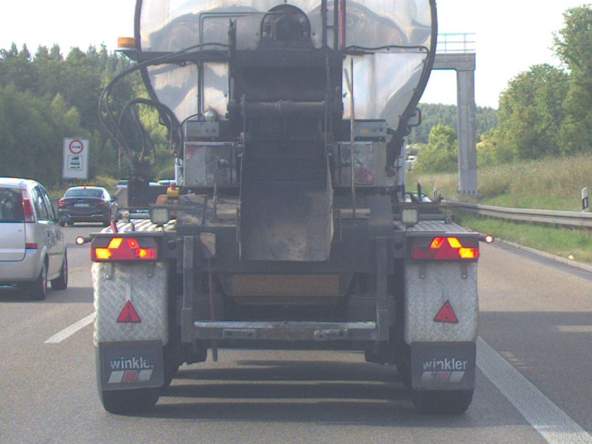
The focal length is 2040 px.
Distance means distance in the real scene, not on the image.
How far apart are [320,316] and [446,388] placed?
1982 mm

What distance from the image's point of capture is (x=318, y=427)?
12.5 m

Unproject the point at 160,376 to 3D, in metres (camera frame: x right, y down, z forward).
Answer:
(-0.84, 0.95, 12.60)

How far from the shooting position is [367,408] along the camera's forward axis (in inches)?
540

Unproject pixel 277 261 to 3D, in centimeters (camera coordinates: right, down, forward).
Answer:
(-11, 24, 1263)

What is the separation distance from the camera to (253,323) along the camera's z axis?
14.4 m

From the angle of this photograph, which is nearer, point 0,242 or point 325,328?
point 325,328

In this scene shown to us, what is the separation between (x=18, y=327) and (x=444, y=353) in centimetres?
953

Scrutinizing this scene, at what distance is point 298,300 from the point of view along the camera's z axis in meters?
12.7

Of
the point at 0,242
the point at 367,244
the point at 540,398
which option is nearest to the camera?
the point at 367,244

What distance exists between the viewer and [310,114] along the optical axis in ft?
42.6

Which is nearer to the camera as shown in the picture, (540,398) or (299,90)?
(299,90)

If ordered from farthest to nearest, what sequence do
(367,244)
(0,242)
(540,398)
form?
(0,242)
(540,398)
(367,244)

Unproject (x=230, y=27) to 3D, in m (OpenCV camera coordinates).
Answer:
(-0.42, -1.25, 13.21)

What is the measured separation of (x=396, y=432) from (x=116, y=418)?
1.88 metres

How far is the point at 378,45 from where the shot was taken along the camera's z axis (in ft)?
43.4

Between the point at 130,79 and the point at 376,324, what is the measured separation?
85.0 inches

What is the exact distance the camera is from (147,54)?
13.1 metres

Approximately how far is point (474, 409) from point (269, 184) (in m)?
1.92

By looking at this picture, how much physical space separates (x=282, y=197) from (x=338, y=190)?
0.36m

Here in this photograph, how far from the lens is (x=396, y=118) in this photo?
1326cm

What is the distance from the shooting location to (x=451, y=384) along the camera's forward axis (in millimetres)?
12558

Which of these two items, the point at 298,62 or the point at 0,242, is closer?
the point at 298,62
